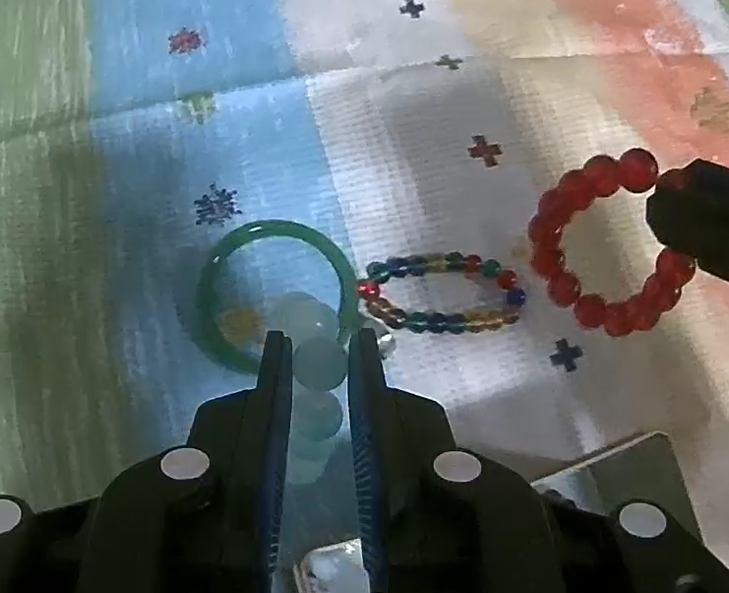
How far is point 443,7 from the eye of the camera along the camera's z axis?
0.349 meters

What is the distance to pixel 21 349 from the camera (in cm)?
24.1

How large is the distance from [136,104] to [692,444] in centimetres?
34.2

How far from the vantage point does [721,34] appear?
0.396 meters

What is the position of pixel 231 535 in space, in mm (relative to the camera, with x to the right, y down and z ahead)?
(-17, 32, 74)

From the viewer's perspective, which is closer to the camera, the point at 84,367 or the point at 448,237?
the point at 84,367

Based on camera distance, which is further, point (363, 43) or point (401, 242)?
point (363, 43)

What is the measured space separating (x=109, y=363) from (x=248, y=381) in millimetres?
62

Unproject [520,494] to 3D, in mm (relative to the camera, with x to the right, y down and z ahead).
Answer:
(22, 28, 79)

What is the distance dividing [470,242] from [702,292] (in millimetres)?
144

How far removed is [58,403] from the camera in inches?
9.30

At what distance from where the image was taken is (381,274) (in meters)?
0.282

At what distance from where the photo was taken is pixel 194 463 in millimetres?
81

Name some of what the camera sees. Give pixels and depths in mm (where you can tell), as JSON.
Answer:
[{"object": "tray", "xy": [614, 456], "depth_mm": 220}, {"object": "striped woven cloth", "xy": [132, 27], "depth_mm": 314}, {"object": "multicoloured bead bracelet", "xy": [446, 291]}, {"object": "green bangle", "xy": [262, 230]}]

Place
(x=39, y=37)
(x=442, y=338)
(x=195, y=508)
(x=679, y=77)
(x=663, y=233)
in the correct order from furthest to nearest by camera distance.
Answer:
(x=679, y=77) → (x=39, y=37) → (x=442, y=338) → (x=663, y=233) → (x=195, y=508)

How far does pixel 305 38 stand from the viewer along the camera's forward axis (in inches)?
12.81

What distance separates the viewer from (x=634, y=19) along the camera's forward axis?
0.378 m

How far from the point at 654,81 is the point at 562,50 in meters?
0.072
